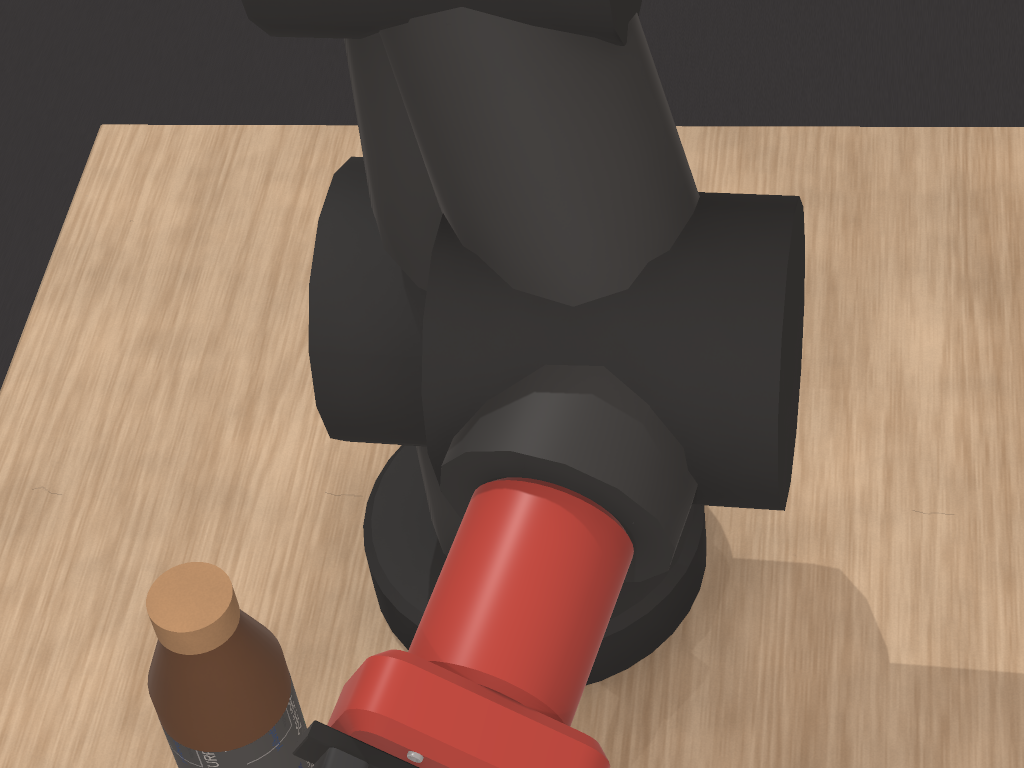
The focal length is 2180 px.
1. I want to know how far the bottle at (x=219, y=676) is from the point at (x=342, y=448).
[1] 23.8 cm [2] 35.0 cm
[1] 23.8 cm
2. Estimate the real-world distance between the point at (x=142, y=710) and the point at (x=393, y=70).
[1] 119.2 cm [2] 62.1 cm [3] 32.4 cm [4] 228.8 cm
[3] 32.4 cm
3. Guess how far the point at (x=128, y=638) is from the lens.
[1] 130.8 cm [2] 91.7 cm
[2] 91.7 cm
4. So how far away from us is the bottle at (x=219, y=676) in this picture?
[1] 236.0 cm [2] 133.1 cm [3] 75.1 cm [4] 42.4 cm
[3] 75.1 cm
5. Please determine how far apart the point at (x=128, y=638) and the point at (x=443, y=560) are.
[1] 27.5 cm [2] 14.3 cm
[2] 14.3 cm
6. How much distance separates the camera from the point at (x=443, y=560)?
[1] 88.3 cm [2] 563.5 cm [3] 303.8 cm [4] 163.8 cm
[1] 88.3 cm
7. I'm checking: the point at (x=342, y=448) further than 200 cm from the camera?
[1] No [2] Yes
[1] No
